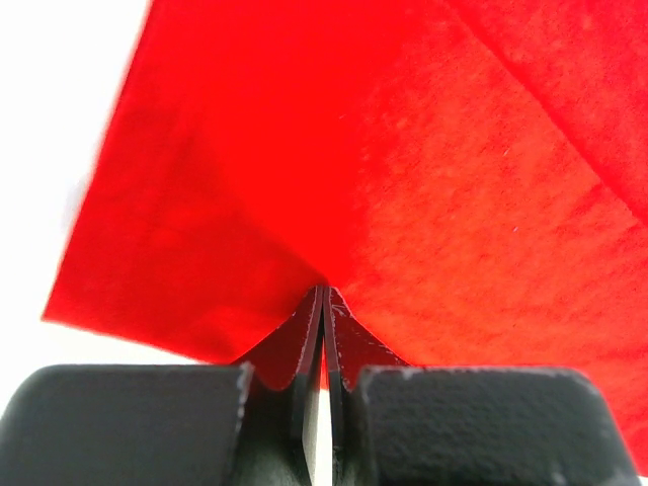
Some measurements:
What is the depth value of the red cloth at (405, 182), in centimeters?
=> The red cloth at (405, 182) sits about 14.2 cm away.
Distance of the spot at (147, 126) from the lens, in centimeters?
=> Its depth is about 11.4 cm.
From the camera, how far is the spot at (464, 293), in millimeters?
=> Somewhere near 169 mm.
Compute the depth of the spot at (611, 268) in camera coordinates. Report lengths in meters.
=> Close to 0.187 m.
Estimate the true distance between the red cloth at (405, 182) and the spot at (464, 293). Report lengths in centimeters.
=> About 5.9 cm.
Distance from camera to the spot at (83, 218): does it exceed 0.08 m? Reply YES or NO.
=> YES
